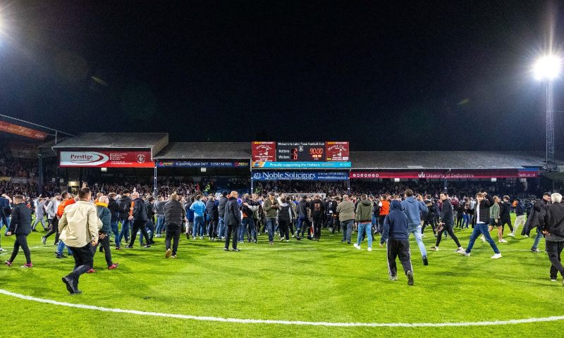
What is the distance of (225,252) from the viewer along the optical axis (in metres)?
12.1

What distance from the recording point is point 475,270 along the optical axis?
922 cm

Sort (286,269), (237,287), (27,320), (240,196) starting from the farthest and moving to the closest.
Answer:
(240,196), (286,269), (237,287), (27,320)

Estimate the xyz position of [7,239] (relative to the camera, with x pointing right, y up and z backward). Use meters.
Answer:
(-11.10, -2.84, -15.67)

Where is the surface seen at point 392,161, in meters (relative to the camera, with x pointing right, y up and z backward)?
(13.09, 0.88, -45.97)

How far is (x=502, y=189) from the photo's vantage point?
1746 inches

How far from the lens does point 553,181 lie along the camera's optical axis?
1649 inches

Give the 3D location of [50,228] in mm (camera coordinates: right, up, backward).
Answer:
(-9047, -2327, -15141)

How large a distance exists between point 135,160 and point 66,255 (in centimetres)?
3197

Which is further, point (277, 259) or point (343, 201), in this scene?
point (343, 201)

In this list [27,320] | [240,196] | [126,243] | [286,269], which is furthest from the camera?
[240,196]

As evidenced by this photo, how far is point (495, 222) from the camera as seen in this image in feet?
46.7

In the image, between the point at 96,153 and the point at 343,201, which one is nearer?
the point at 343,201

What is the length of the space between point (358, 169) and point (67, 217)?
3746cm

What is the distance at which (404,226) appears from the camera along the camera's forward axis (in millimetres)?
7906

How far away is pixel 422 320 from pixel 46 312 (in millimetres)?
5497

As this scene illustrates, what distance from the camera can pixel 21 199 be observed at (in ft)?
31.3

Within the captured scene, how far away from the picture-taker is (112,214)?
12.4m

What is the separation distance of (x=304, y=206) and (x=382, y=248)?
4.00m

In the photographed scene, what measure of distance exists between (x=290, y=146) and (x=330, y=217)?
19771 mm

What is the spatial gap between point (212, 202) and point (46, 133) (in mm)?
36479

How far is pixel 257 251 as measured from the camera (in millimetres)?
12414

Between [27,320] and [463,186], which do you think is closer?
[27,320]
